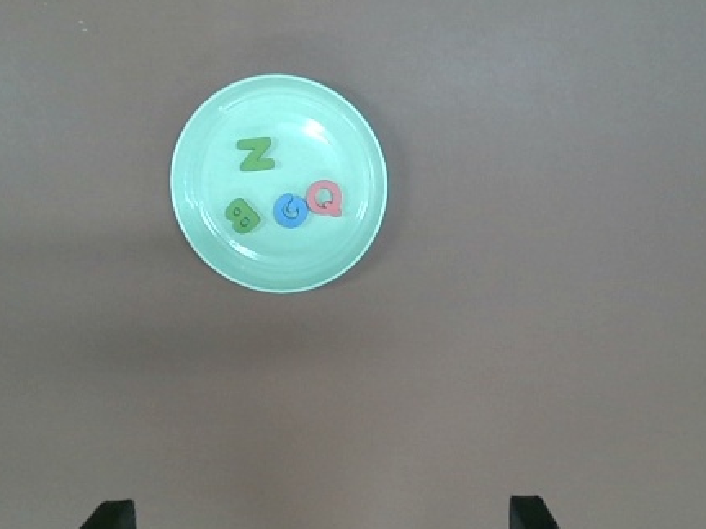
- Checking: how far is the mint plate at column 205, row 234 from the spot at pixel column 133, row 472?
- approx. 276 millimetres
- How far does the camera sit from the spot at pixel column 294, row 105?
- approx. 585 millimetres
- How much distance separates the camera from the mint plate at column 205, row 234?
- approx. 599 millimetres
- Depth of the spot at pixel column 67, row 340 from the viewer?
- approx. 643 millimetres
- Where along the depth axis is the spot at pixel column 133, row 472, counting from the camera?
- approx. 669 millimetres
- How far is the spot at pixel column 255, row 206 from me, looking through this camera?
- approx. 605 millimetres
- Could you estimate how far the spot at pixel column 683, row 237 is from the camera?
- approx. 601 millimetres
